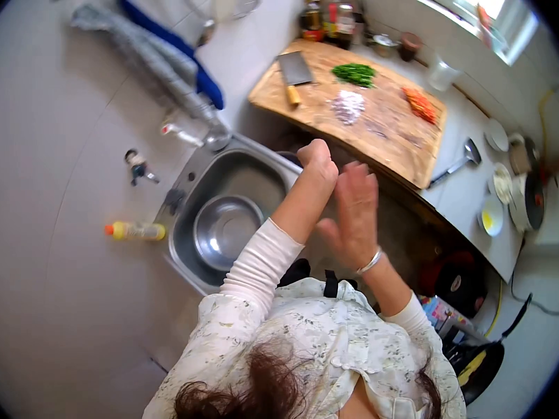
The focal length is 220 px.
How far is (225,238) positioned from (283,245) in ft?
1.599

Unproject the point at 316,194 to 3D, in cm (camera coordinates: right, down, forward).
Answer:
(5.5, -2.2, 32.2)

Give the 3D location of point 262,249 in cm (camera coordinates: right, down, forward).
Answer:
(-2.5, 5.9, 31.5)

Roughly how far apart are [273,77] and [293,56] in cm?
13.9

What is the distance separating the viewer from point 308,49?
69.4 cm

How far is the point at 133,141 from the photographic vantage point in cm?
42.7

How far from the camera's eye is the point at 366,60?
66.1cm

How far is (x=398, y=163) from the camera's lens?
0.592 metres

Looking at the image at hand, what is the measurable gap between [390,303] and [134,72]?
25.29 inches

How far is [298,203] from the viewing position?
0.323 metres

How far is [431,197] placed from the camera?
0.591 m

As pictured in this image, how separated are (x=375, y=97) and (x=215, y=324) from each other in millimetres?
783

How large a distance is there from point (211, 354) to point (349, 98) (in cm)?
72.8

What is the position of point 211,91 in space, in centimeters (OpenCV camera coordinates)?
(-18.5, -33.0, 51.8)

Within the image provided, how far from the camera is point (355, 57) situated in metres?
0.672

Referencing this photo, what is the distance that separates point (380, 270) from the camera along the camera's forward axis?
0.307 m

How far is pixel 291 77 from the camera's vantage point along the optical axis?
0.661 meters

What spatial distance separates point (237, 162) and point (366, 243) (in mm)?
551
